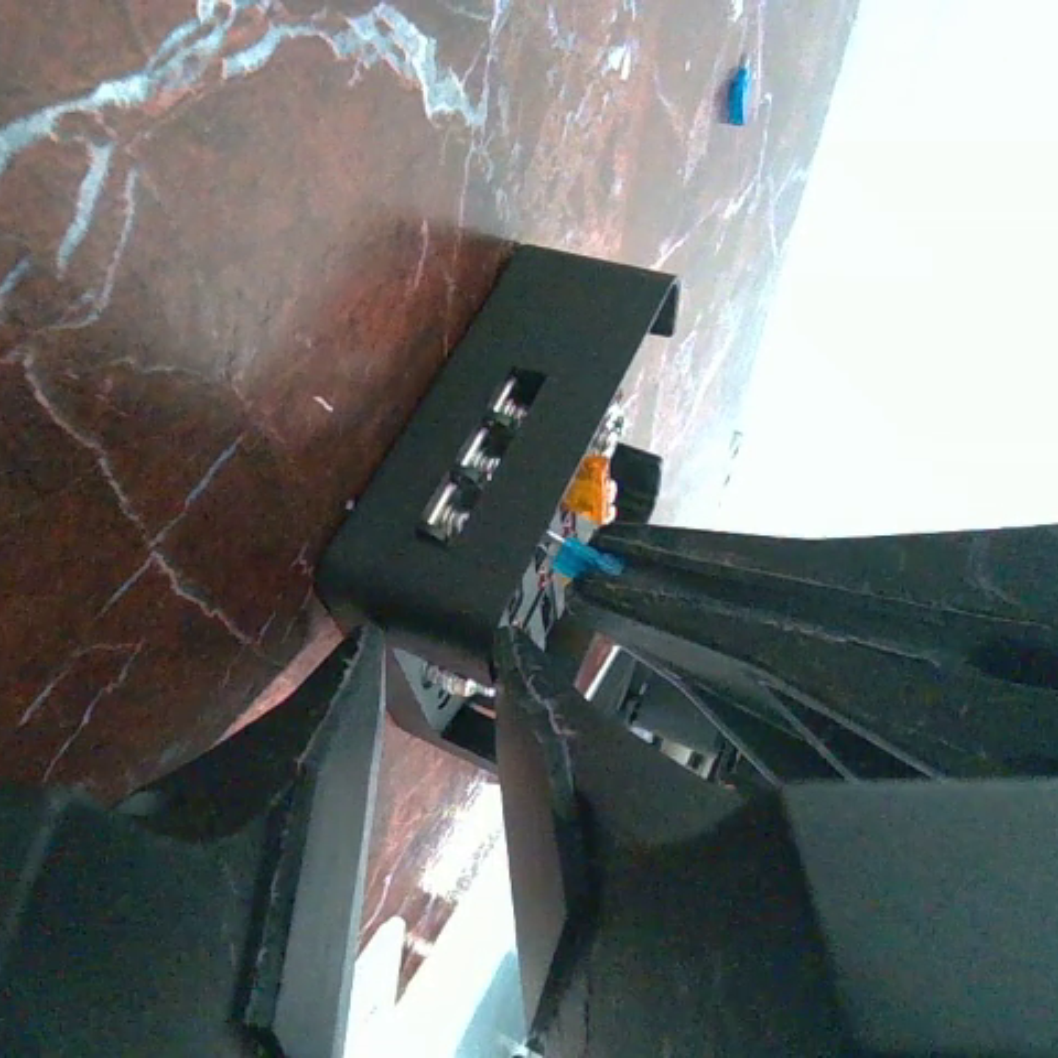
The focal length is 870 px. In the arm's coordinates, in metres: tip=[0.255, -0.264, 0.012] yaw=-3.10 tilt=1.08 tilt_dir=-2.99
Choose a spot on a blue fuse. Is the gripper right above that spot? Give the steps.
Blue fuse: pixel (739, 87)
Spot straight below the gripper: (405, 635)
Gap right in the picture ≈ 0.253 m
Gap up in the picture ≈ 0.019 m
Picture right, in the arm's axes = (cos(yaw), sin(yaw)) = (cos(-3.10), sin(-3.10)) = (-0.999, -0.042)
Picture up, in the arm's axes = (-sin(yaw), cos(yaw)) = (0.042, -0.999)
Move = gap right · picture right + gap up · picture up = 0.253 · (-0.999, -0.042) + 0.019 · (0.042, -0.999) = (-0.252, -0.030) m
Goal = tip + move = (0.255, -0.264) + (-0.252, -0.030) = (0.003, -0.294) m
Length of the move = √((-0.252)² + (-0.030)²) = 0.254 m
Lined up (within 0.02 m)? 0.254 ≥ 0.02, so no
